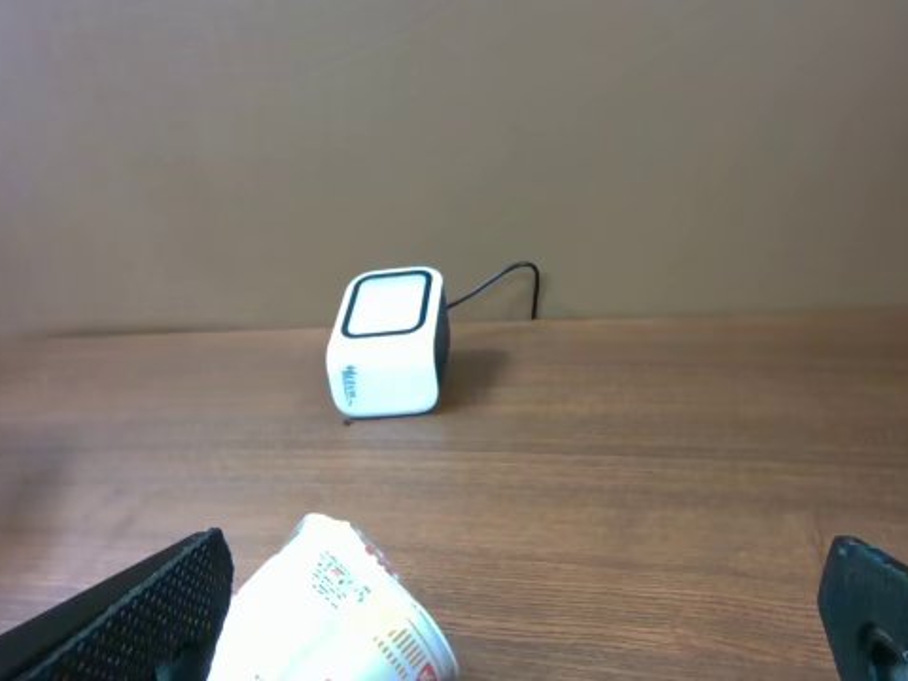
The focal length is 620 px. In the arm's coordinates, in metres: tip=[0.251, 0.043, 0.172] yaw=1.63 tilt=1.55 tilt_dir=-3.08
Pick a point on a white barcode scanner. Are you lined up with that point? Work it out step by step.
White barcode scanner: at (390, 339)
Spot straight below the gripper: below the picture
Offset right in the picture ≈ -0.126 m
Offset up in the picture ≈ 0.370 m
Picture right, in the arm's axes = (cos(yaw), sin(yaw)) = (cos(1.63), sin(1.63)) = (-0.059, 0.998)
Picture up, in the arm's axes = (-sin(yaw), cos(yaw)) = (-0.998, -0.059)
Move = offset right × picture right + offset up × picture up = -0.126 × (-0.059, 0.998) + 0.370 × (-0.998, -0.059) = (-0.362, -0.148) m
New position = tip + move = (0.251, 0.043) + (-0.362, -0.148) = (-0.111, -0.105) m
Length of the move = √((-0.362)² + (-0.148)²) = 0.391 m
Lined up (within 0.02 m)? 0.391 ≥ 0.02, so no
